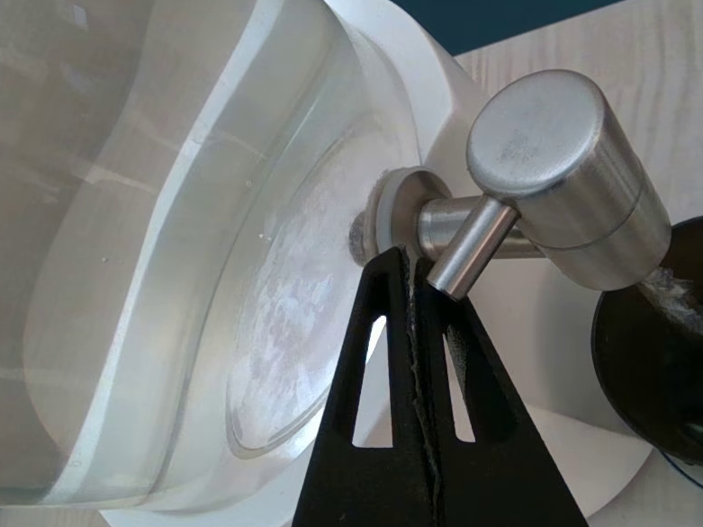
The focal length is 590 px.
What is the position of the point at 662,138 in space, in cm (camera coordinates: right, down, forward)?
(18.8, -7.6, 35.8)

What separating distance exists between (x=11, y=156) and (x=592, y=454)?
0.820 ft

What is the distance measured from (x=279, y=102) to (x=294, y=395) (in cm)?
7.7

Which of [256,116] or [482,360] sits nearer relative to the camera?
[482,360]

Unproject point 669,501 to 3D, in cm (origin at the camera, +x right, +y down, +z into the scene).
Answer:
(16.4, 12.3, 29.5)

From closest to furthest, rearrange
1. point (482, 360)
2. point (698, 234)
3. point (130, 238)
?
1. point (482, 360)
2. point (130, 238)
3. point (698, 234)

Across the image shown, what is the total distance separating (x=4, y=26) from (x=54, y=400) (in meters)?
0.080

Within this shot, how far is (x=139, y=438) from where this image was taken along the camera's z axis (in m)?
0.151

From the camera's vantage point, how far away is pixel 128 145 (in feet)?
0.412

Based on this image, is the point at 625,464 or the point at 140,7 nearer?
the point at 140,7

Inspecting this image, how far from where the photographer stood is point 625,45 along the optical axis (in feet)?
1.276

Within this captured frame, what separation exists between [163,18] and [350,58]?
0.204 feet

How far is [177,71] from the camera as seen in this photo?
0.128m

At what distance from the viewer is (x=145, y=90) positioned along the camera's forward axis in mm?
124

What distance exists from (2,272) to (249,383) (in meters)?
0.069

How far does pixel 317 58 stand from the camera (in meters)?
0.157

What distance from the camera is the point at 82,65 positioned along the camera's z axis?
0.370 feet

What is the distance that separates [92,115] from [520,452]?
10.1cm

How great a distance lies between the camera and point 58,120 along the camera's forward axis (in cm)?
11.3

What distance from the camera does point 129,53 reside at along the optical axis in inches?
4.69

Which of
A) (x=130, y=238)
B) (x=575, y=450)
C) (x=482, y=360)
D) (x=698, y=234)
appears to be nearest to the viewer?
(x=482, y=360)

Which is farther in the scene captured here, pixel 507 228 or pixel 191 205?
pixel 191 205

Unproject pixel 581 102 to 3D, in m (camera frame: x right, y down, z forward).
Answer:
(0.038, -0.027, 0.099)
